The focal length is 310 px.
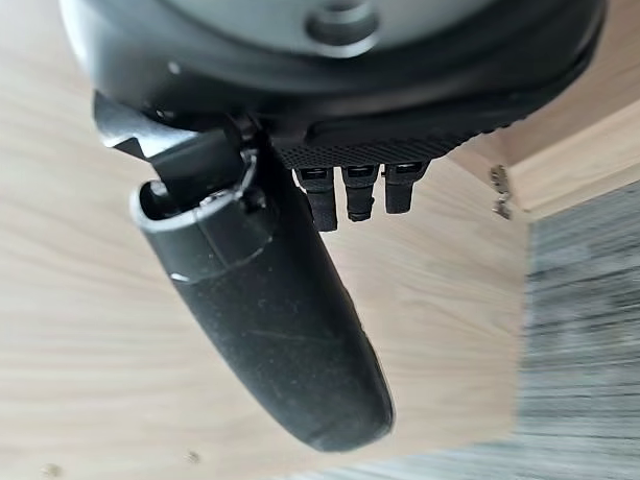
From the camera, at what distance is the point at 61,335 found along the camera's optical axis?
23.0cm

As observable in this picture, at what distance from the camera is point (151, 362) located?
10.07 inches

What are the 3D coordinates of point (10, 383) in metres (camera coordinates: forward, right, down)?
(0.214, -0.211, 0.098)

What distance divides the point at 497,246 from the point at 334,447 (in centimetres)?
53.0

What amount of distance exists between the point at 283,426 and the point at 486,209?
0.532 meters

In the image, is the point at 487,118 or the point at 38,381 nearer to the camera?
the point at 487,118

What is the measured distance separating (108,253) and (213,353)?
0.389ft

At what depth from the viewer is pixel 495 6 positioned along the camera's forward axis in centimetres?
4.4

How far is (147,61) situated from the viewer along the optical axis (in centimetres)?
5.0

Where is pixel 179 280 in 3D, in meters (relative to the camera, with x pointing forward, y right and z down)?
(0.065, -0.029, 0.008)

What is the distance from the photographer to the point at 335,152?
3.09 inches

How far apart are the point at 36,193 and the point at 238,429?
0.816 feet

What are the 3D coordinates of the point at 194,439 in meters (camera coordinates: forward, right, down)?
(0.265, -0.105, 0.168)

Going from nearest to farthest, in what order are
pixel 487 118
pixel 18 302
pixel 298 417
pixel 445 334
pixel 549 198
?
pixel 487 118
pixel 298 417
pixel 18 302
pixel 445 334
pixel 549 198

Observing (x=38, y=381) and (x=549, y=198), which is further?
(x=549, y=198)

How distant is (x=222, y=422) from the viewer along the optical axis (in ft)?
0.910

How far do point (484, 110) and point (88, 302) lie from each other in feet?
0.923

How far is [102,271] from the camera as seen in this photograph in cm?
24.7

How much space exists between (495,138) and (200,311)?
0.658 metres

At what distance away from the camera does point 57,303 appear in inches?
9.10

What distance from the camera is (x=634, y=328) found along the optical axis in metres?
0.497

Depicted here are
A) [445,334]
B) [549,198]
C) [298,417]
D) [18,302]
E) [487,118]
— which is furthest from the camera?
[549,198]

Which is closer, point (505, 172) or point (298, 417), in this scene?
point (298, 417)
